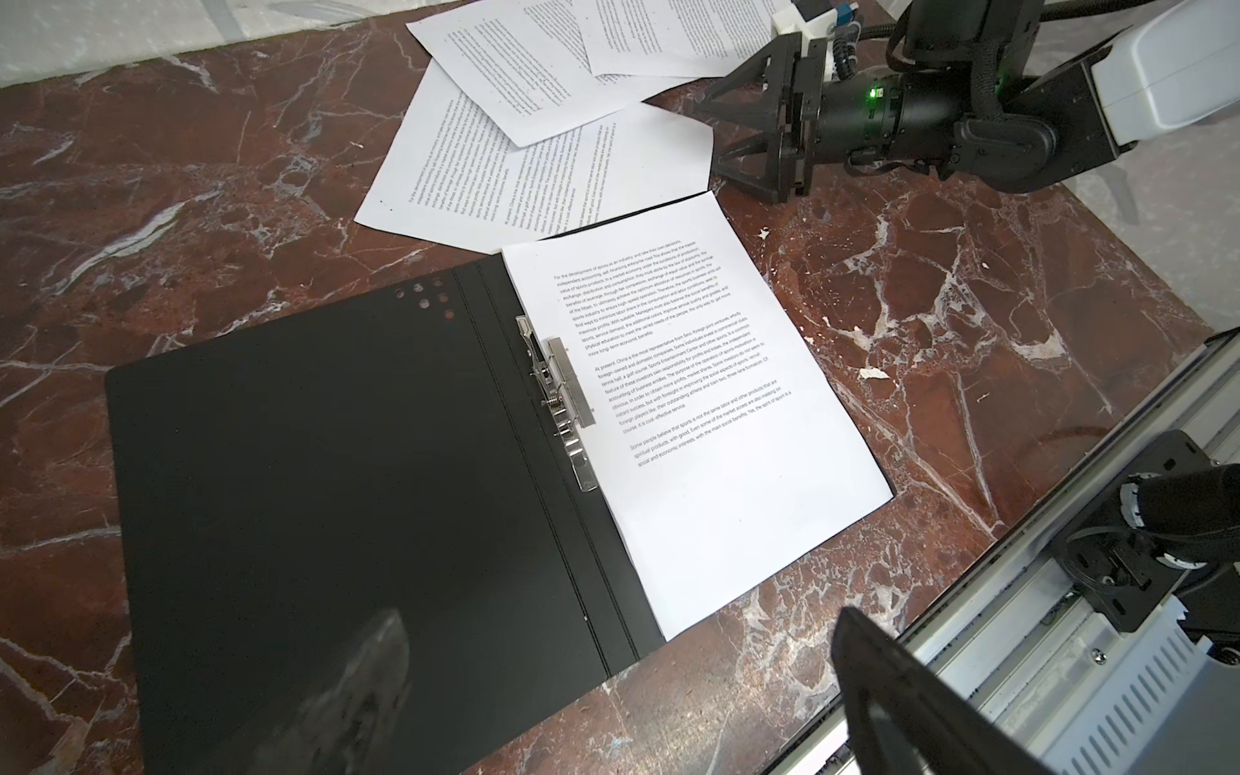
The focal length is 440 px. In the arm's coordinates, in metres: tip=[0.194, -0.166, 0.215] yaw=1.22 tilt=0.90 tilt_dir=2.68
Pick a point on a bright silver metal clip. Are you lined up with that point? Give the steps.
Bright silver metal clip: pixel (564, 396)
Going straight down, the gripper lands at: (567, 610)
Offset right in the picture ≈ -0.009 m
Offset up in the picture ≈ 0.137 m
Picture right, in the arm's axes = (cos(yaw), sin(yaw)) = (cos(1.22), sin(1.22)) = (0.344, 0.939)
Picture up, in the arm's axes = (-sin(yaw), cos(yaw)) = (-0.939, 0.344)
Move = offset right · picture right + offset up · picture up = -0.009 · (0.344, 0.939) + 0.137 · (-0.939, 0.344) = (-0.132, 0.039) m
Goal = tip + move = (0.194, -0.166) + (-0.132, 0.039) = (0.062, -0.127) m
Length of the move = √((-0.132)² + 0.039²) = 0.138 m
Lined up (within 0.02 m)? 0.138 ≥ 0.02, so no
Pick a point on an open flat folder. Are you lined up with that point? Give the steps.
Open flat folder: pixel (336, 470)
Going straight down, the gripper lands at: (567, 610)
Offset right in the picture ≈ -0.157 m
Offset up in the picture ≈ 0.080 m
Picture right, in the arm's axes = (cos(yaw), sin(yaw)) = (cos(1.22), sin(1.22)) = (0.344, 0.939)
Picture up, in the arm's axes = (-sin(yaw), cos(yaw)) = (-0.939, 0.344)
Move = offset right · picture right + offset up · picture up = -0.157 · (0.344, 0.939) + 0.080 · (-0.939, 0.344) = (-0.129, -0.120) m
Goal = tip + move = (0.194, -0.166) + (-0.129, -0.120) = (0.065, -0.286) m
Length of the move = √((-0.129)² + (-0.120)²) = 0.176 m
Lined up (within 0.02 m)? 0.176 ≥ 0.02, so no
